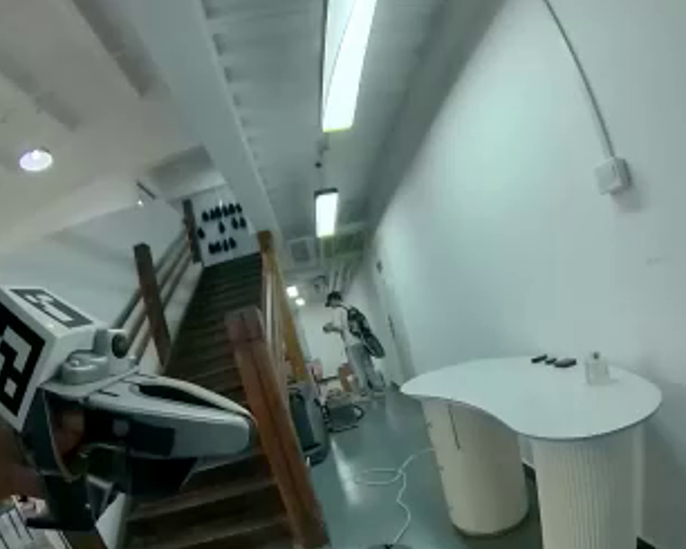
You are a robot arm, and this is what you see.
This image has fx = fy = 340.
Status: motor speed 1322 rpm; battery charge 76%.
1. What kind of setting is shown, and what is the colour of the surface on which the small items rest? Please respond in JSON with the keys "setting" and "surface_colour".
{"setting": "indoor hallway with a staircase", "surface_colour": "white"}
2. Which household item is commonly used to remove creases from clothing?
A clothes iron
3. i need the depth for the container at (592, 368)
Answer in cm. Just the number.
77
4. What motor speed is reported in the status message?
The reported motor speed is 1322 rpm.
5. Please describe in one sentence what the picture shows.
The picture shows an indoor space with a wooden staircase on the left, a curved white table on the right, a person standing in the background, and part of a gripper device in the foreground.
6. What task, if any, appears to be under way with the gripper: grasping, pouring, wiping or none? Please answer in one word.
None
